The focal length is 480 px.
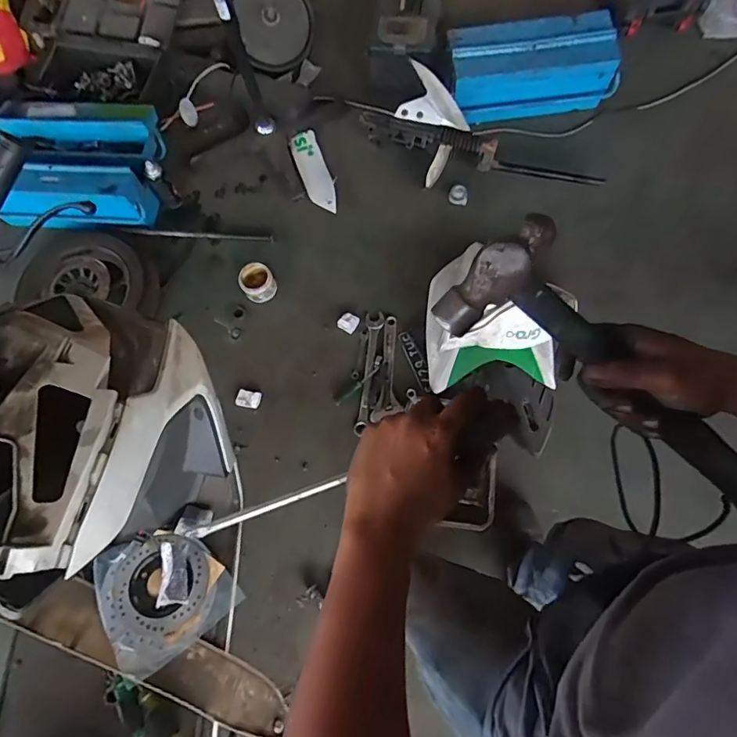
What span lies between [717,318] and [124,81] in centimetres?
220.7

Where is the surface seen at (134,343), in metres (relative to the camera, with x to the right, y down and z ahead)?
(-0.351, -0.037, 0.727)

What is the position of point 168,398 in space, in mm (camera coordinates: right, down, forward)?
(-292, 44, 707)

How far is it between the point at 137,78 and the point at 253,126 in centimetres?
47.4

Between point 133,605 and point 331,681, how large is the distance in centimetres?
79.9

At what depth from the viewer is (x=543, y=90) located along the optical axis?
161.0 centimetres

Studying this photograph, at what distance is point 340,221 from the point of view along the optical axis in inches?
64.77

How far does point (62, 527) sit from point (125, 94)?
1799 millimetres

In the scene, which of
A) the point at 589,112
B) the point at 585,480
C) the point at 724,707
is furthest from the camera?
the point at 589,112

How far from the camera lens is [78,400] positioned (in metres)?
0.613

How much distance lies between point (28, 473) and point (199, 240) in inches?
48.51

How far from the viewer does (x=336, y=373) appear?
1.501 m

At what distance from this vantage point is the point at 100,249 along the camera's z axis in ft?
5.106

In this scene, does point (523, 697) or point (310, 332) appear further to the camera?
point (310, 332)

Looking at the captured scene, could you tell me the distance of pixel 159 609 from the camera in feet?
2.979

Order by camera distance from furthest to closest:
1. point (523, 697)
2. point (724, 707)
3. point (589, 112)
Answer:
point (589, 112), point (523, 697), point (724, 707)

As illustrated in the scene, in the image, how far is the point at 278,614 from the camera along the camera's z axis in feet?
4.199

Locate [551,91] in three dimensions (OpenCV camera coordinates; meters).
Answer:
(0.611, -0.924, 1.611)

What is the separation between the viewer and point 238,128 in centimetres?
182.3

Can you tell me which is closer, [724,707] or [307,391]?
[724,707]

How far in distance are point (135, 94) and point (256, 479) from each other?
1469 mm

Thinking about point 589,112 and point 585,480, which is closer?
point 585,480

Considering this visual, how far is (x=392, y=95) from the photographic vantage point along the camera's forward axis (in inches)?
64.70
